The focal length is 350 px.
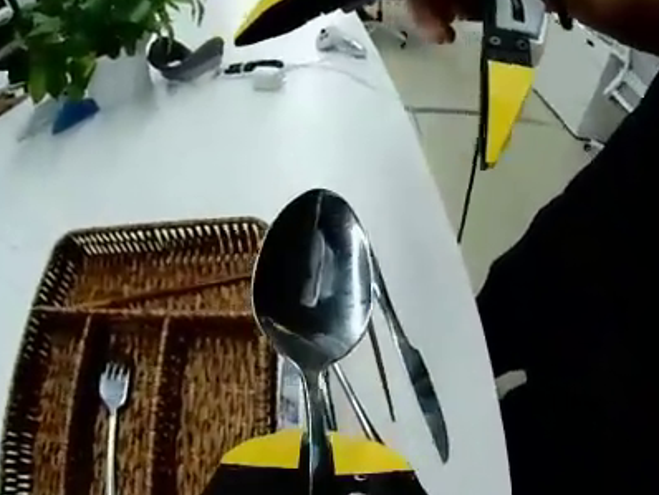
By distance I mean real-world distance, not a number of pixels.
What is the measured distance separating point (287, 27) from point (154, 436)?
291 mm

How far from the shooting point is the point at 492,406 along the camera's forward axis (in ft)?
0.864

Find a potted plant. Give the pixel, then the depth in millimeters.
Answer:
(93, 22), 375 millimeters

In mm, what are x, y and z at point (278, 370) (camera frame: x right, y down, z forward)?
(-43, 104, 284)

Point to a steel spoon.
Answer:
(312,277)

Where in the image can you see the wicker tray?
[153,232]

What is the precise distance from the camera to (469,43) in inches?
105.21

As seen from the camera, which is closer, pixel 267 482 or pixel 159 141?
pixel 267 482

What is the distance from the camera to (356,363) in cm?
29.0

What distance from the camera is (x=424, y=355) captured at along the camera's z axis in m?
0.294

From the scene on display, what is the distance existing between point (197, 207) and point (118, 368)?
211mm

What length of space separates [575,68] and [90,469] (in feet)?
8.742

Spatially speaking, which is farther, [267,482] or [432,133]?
[432,133]

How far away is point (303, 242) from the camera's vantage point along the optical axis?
120 mm

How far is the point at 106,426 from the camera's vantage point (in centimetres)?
23.5

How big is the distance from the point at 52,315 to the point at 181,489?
21.0 centimetres

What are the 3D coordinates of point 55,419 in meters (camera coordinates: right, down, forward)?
(-0.267, 0.164, 0.231)

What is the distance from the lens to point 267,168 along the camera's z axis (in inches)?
17.39

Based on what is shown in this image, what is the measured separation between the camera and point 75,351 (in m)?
0.276

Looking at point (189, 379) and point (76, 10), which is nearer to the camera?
point (189, 379)
